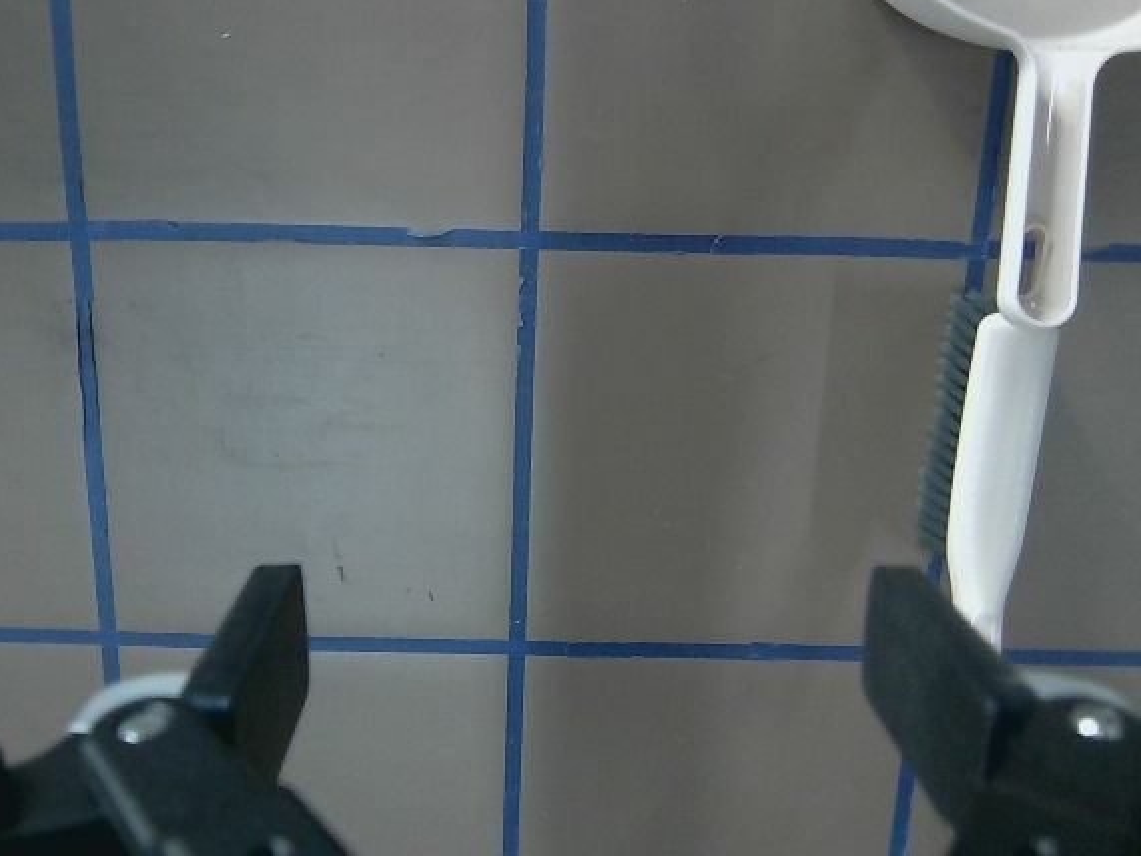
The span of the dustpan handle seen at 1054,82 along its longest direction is 127 mm.
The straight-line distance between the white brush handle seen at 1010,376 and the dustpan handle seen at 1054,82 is 134 mm.
